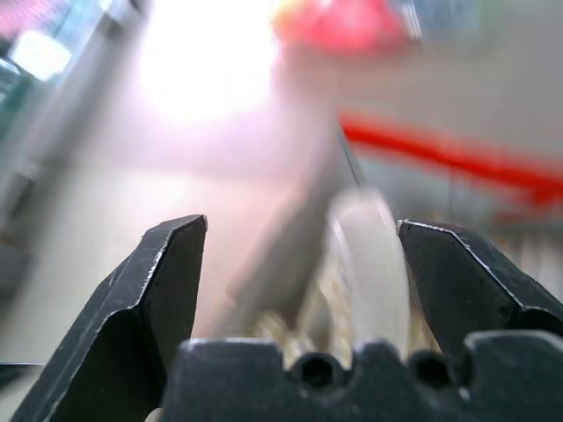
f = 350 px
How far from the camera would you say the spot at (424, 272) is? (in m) 0.089 meters
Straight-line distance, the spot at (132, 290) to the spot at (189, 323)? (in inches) 0.9 inches
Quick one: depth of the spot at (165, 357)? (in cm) 6.4 centimeters
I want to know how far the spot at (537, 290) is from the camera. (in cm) 6.1 centimeters
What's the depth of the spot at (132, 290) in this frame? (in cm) 6.0 centimeters
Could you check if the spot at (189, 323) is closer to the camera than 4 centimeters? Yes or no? no
